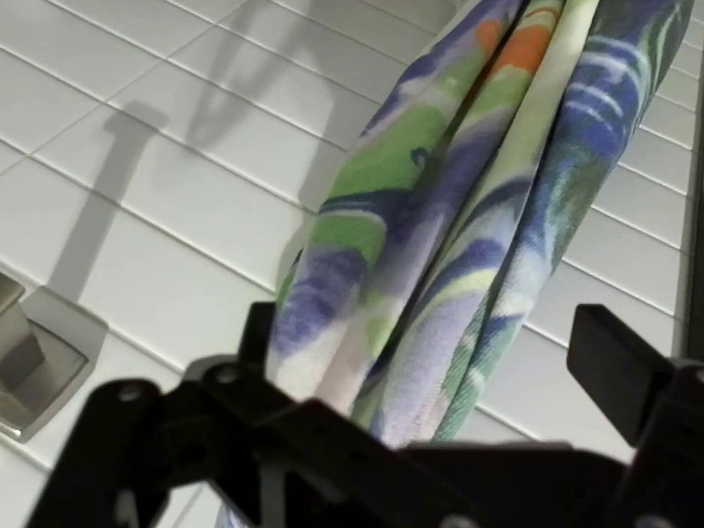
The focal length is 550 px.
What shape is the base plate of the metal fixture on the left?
The base plate looks roughly square with straight edges.
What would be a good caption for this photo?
Gripper near a colorful hanging cloth
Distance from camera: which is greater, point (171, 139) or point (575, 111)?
point (171, 139)
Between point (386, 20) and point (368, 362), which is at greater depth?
point (386, 20)
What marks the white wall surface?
It is divided by thin lines into long rectangular tiles.
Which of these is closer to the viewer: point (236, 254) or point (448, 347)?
point (448, 347)
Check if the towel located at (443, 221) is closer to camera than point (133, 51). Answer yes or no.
yes
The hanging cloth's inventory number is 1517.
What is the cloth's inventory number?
The cloth's inventory number is 1517.
